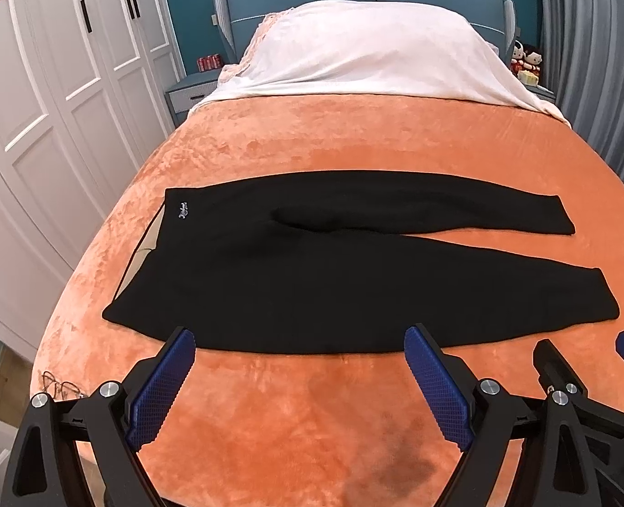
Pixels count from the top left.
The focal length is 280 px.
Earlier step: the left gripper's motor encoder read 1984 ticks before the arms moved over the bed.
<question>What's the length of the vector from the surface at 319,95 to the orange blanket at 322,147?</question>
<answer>It comes to 42.7 centimeters.</answer>
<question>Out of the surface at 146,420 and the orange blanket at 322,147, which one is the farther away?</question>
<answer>The orange blanket at 322,147 is farther.</answer>
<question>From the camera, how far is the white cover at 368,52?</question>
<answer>I'd say 86.5 centimeters.</answer>
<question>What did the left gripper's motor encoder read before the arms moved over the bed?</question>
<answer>It read 1984 ticks.</answer>
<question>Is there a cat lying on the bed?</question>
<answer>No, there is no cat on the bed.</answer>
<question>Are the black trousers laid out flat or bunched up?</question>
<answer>The black trousers are laid out flat.</answer>
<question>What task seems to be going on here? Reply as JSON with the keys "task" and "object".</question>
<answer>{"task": "folding clothes", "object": "black trousers"}</answer>
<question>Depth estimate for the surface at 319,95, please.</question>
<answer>Depth: 94.0 centimeters.</answer>
